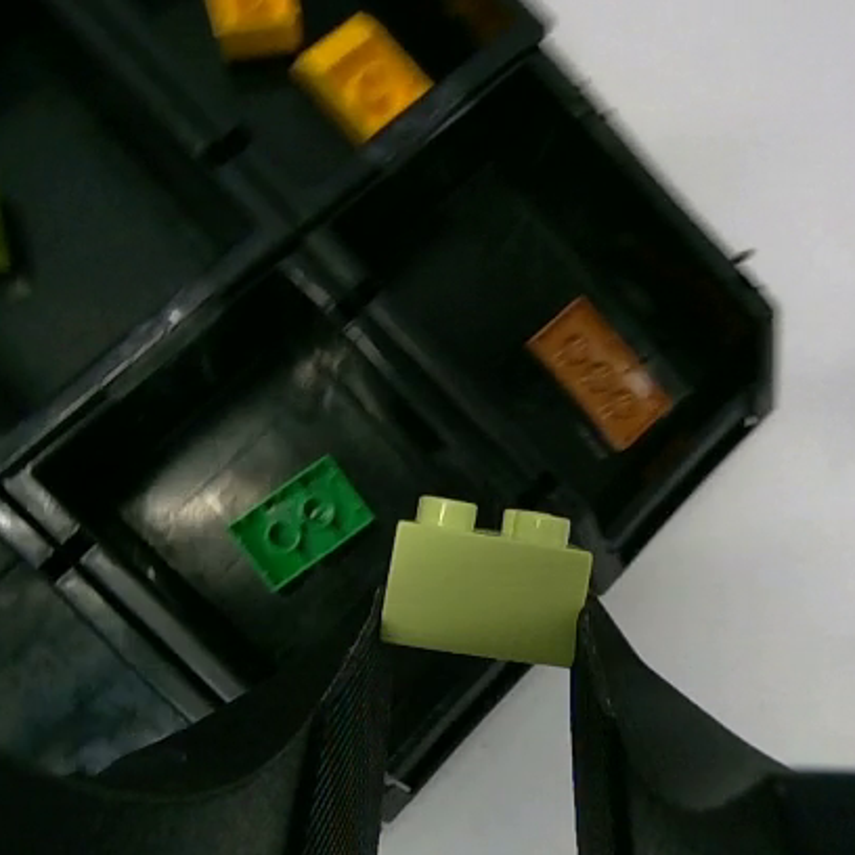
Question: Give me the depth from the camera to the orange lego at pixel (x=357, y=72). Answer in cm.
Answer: The orange lego at pixel (x=357, y=72) sits about 32.3 centimetres away.

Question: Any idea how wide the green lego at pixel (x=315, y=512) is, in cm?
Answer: I'd put it at 3.1 centimetres.

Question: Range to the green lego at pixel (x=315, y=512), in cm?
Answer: It's 31.1 centimetres away.

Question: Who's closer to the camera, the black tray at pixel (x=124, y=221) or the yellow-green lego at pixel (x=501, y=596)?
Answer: The yellow-green lego, by the look of it.

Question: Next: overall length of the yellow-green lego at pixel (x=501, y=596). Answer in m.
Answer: It comes to about 0.030 metres.

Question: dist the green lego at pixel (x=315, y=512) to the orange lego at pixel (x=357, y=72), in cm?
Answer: approx 17.5 centimetres

